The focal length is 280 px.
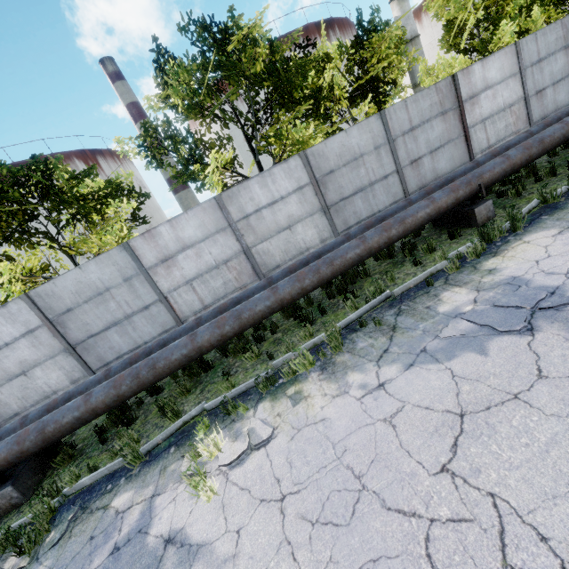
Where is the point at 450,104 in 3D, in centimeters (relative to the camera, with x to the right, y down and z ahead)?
(555, -603, 952)

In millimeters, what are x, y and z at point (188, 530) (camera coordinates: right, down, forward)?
(-1206, 3102, 3590)

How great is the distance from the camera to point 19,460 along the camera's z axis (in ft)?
18.4

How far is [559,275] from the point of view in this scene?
452 cm

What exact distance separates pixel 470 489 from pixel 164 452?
4.81 m

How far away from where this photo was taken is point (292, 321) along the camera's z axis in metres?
7.49

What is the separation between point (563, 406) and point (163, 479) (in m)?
5.42

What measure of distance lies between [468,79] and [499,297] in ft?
29.9

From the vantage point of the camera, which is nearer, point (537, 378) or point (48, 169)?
point (537, 378)

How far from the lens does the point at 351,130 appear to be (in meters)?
8.83

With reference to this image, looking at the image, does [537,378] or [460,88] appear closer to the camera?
[537,378]

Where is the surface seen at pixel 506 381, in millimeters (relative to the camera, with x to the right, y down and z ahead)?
(2641, 1159, 3387)

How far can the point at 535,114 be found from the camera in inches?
419

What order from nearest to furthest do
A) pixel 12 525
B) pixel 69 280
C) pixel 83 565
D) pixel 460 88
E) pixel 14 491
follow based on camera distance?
pixel 83 565 → pixel 12 525 → pixel 14 491 → pixel 69 280 → pixel 460 88

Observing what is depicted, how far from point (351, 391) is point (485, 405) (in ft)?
5.63

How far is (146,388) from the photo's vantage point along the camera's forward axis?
19.7 ft

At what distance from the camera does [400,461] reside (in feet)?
10.3

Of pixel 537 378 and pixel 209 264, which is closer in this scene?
pixel 537 378

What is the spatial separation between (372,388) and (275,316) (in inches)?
175

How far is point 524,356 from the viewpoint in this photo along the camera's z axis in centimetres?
357

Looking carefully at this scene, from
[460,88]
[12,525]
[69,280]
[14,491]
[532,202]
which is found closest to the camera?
[12,525]

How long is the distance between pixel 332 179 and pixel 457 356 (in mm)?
6709

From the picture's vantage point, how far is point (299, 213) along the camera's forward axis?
9.10m
